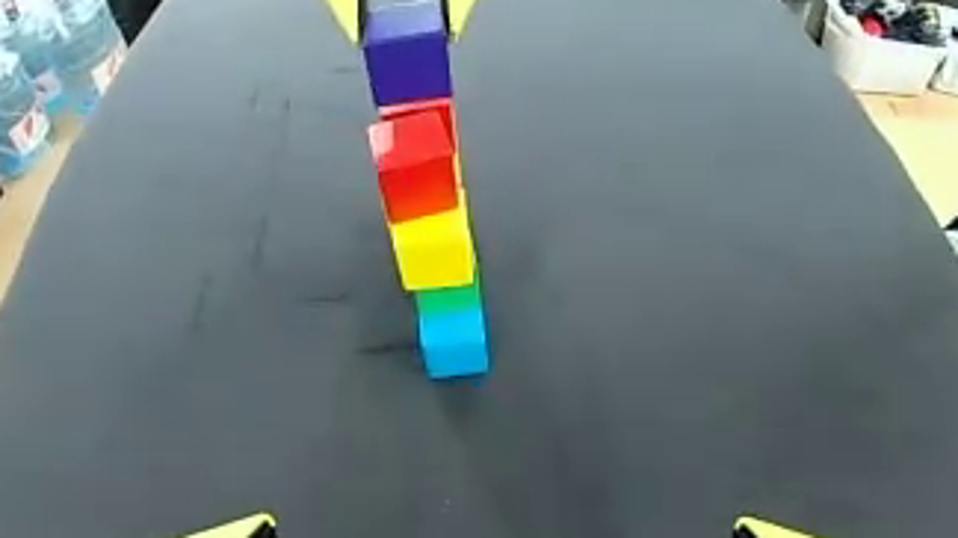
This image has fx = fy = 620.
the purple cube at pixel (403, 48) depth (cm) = 21.2
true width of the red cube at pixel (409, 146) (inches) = 1.1
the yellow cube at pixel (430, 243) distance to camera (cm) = 24.7
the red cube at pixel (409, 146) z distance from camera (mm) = 233
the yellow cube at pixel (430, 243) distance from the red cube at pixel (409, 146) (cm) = 4.0
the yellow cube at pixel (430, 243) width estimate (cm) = 3.0
